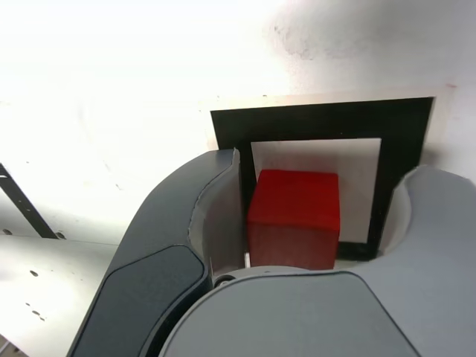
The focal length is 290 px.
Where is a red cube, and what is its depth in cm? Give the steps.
Position in the image: (293, 219)
Endpoints: (247, 216), (339, 222)
Size in the image = √((339 − 247)² + (222 − 216)²) = 92 px
Actual size ≈ 3.8 cm
Distance = focal length × actual size / size in the image = 290 × 3.8 / 92 = 12.0 cm
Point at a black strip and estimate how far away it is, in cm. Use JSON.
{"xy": [35, 222], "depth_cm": 24.8}
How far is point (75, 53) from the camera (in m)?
0.142
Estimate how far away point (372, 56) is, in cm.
11.3
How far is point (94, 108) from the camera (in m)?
0.160
